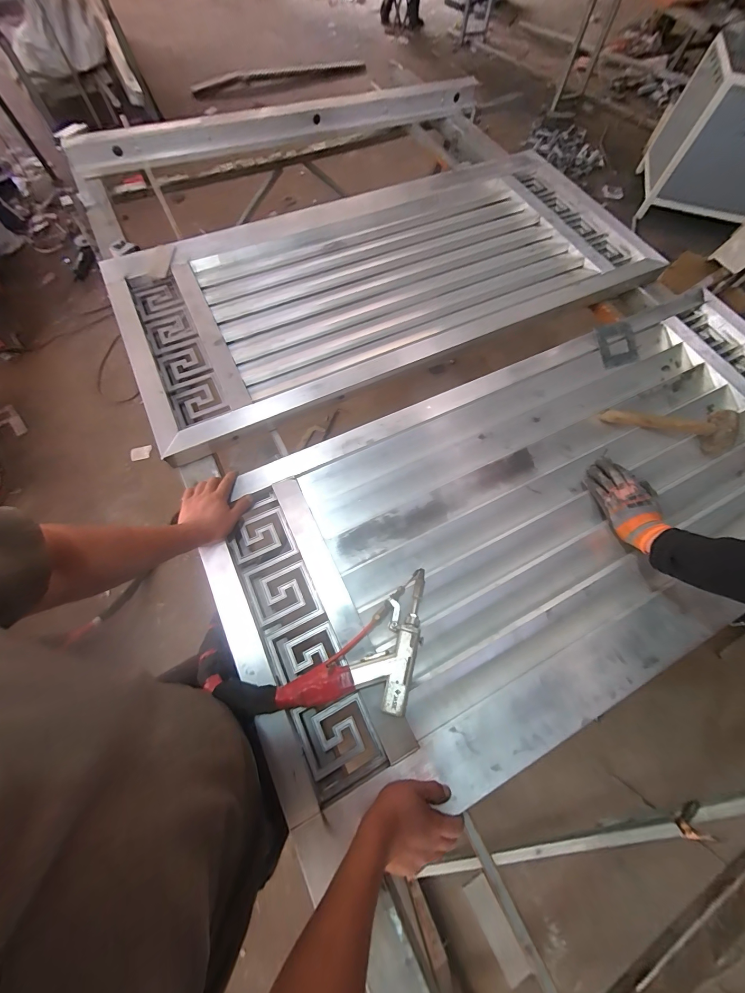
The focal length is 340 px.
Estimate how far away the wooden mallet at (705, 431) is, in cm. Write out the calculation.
Edges: (599, 420), (740, 420)
Real size ≈ 31.5 cm
Apparent size = 740 - 599 = 141 px
Depth = focal length · real size / apparent size = 340 · 31.5 / 141 = 76.0 cm
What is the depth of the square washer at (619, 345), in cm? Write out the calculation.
Edges: (612, 323), (622, 366)
Real size ≈ 11.7 cm
Apparent size = √((622 - 612)² + (366 - 323)²) = 44 px
Depth = focal length · real size / apparent size = 340 · 11.7 / 44 = 90.4 cm
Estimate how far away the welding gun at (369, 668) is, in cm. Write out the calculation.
Edges: (276, 703), (425, 577)
Real size ≈ 32.6 cm
Apparent size = √((425 - 276)² + (703 - 577)²) = 195 px
Depth = focal length · real size / apparent size = 340 · 32.6 / 195 = 56.8 cm
